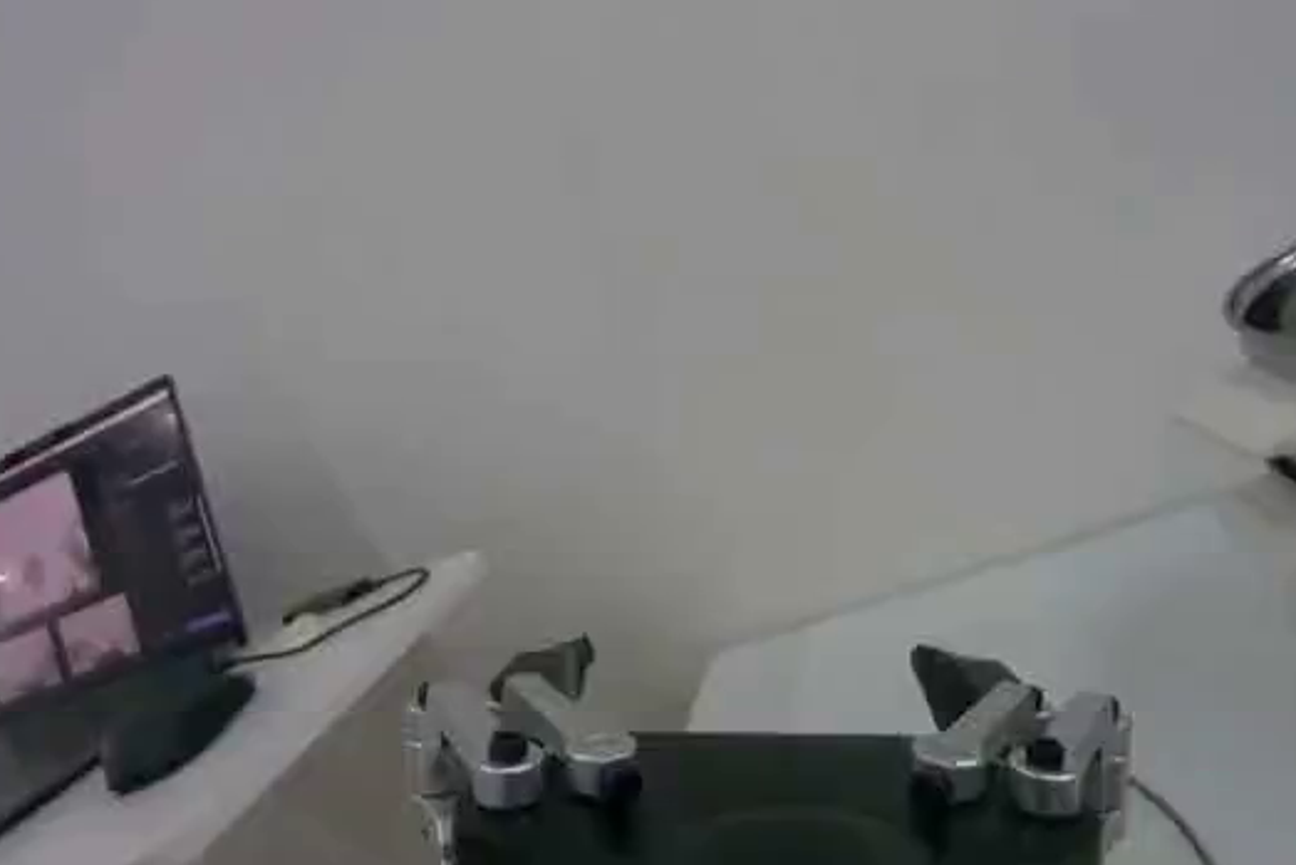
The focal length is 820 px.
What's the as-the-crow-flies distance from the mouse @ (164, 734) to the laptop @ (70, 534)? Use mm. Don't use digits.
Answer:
Four hundred millimetres.
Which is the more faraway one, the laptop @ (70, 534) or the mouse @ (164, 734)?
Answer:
The laptop.
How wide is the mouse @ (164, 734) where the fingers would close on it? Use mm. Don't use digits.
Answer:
Thirty-seven millimetres.
